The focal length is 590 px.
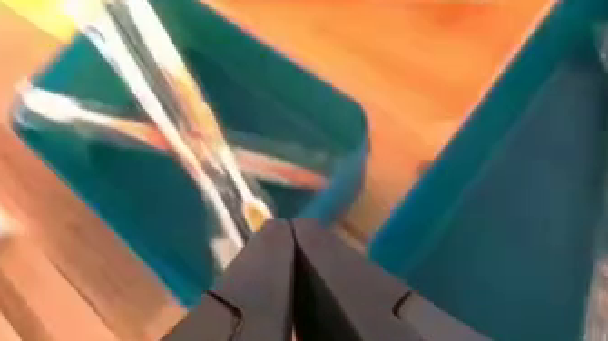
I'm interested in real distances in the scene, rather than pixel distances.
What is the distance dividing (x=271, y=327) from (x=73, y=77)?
1.004ft

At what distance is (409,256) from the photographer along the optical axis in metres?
0.305

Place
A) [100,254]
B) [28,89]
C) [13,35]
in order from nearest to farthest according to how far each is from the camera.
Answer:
[28,89] → [100,254] → [13,35]

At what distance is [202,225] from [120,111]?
0.081 m

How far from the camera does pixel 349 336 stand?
0.228 feet

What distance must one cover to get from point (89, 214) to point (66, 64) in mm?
97

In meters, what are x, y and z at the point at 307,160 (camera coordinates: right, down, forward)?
(0.001, -0.006, 0.337)

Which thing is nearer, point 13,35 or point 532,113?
point 532,113

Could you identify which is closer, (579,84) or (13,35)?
(579,84)

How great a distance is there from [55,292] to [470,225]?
0.806 ft

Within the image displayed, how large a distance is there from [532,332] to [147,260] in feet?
0.624

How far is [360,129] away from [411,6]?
121 millimetres

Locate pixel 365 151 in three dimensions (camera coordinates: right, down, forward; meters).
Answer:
(0.028, -0.009, 0.285)

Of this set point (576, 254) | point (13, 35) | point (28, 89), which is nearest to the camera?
point (576, 254)

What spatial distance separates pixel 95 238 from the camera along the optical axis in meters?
0.360

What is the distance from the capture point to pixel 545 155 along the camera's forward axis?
31.9 cm

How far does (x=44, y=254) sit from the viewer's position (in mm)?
363

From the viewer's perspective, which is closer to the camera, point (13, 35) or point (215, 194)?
point (215, 194)

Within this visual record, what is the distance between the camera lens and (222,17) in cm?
31.7

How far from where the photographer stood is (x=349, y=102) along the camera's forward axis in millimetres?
285

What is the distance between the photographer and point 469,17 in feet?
1.172

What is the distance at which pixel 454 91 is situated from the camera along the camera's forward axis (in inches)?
13.51

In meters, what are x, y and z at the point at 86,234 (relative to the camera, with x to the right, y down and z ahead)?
(-0.138, 0.041, 0.362)
